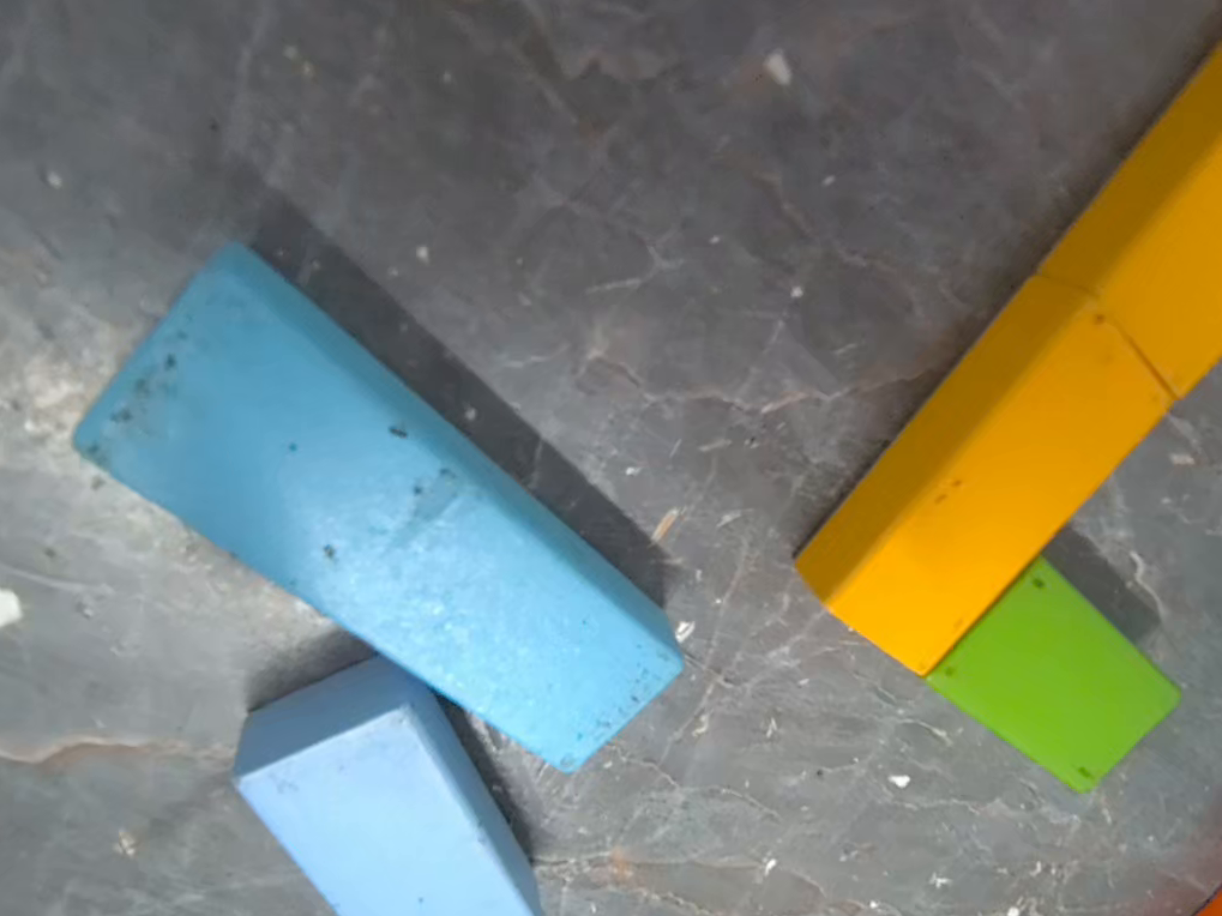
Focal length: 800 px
the light blue block at 252,421 width, estimated	3.0 cm.
the light blue block at 252,421 distance from lens	9.9 cm.
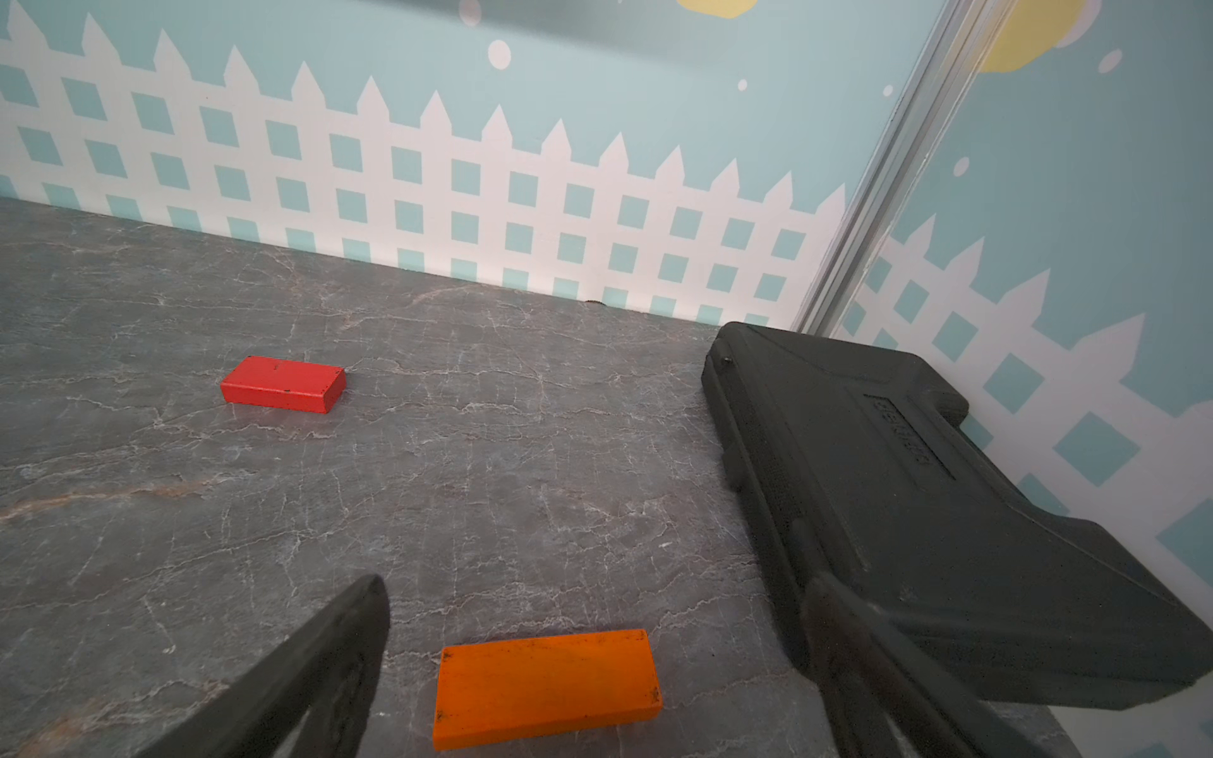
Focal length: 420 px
the red block at 271,383 width, estimated	3.2 cm.
the narrow orange block at 545,685 distance from lens	17.0 cm.
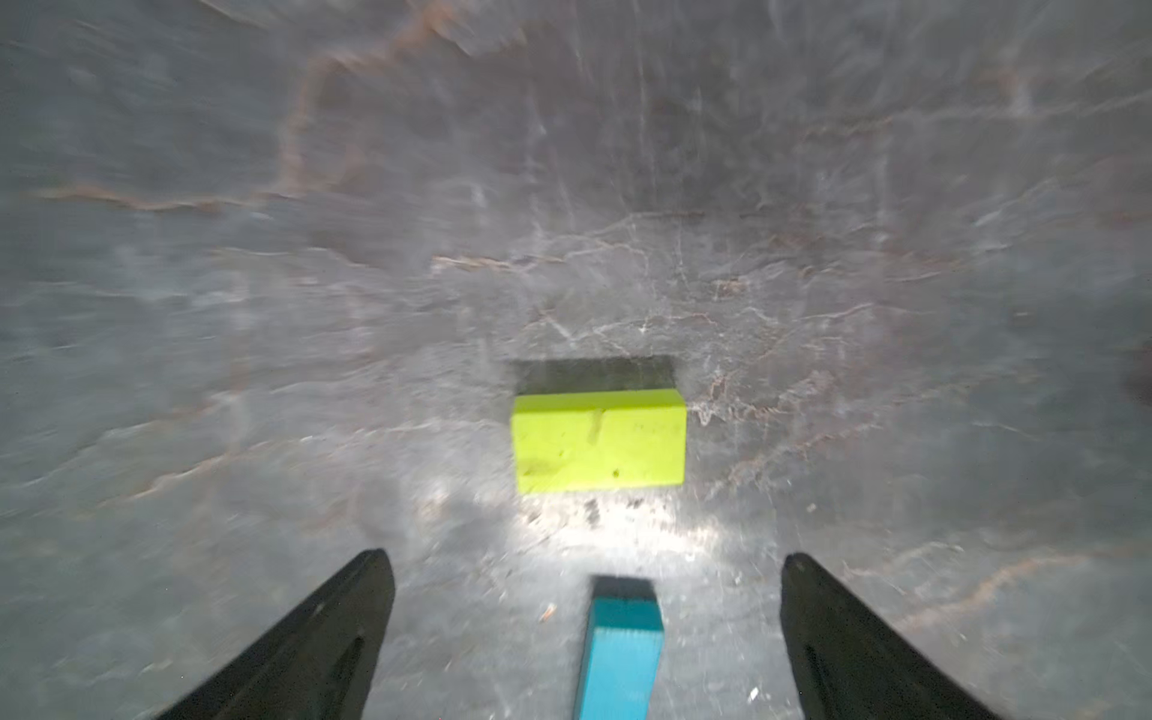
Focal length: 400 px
the small yellow block at 590,441 width, estimated	3.2 cm.
the teal block at 626,628 distance from lens	16.2 cm.
